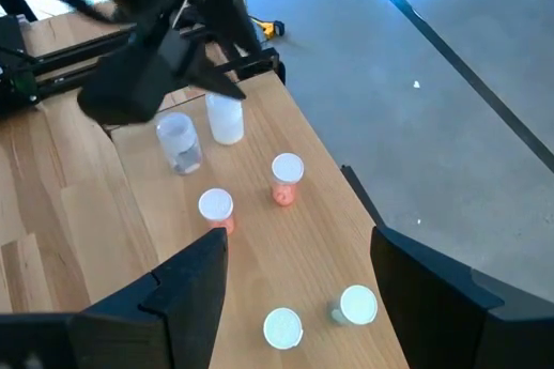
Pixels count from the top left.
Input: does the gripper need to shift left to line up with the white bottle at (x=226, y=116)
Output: yes
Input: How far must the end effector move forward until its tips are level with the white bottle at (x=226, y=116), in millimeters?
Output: around 225 mm
